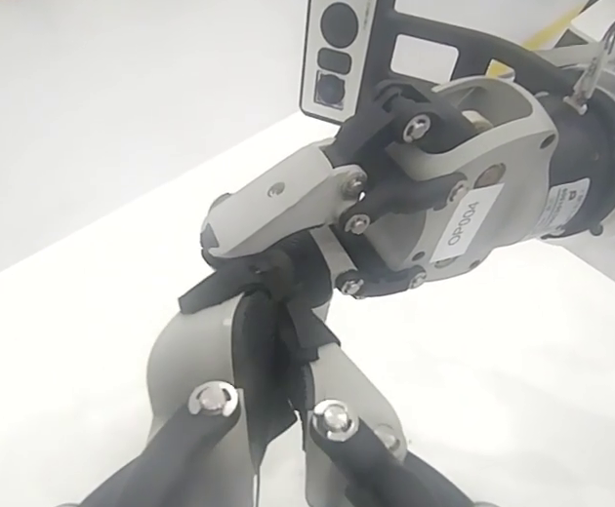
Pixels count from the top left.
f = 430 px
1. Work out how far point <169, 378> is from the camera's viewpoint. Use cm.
10.2 centimeters
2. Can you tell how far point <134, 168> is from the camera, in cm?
143.9 centimeters
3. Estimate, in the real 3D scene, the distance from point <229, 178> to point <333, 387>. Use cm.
46.1 centimeters
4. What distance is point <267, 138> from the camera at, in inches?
24.0 inches
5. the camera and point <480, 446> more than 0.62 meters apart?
No
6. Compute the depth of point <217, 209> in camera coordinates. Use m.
0.152 meters
